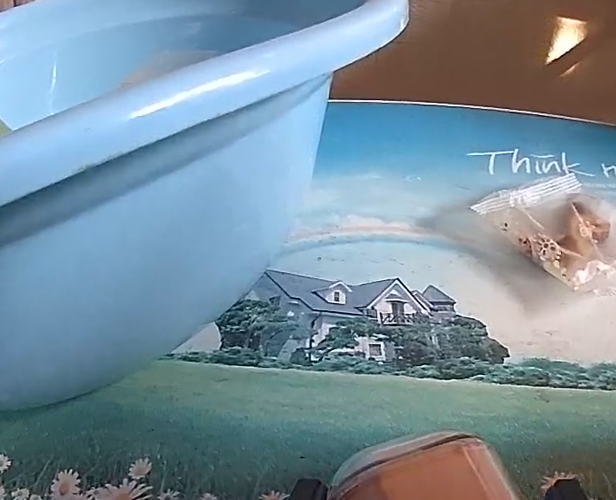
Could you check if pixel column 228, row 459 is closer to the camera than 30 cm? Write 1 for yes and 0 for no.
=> 1
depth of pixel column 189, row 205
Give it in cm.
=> The depth is 12.0 cm.
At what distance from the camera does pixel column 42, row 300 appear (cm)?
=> Looks like 10.7 cm.
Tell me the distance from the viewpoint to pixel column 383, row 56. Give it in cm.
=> Estimated at 75.8 cm.
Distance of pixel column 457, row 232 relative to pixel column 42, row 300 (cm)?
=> About 16.2 cm apart.
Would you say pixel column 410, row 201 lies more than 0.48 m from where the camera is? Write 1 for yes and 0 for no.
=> 0
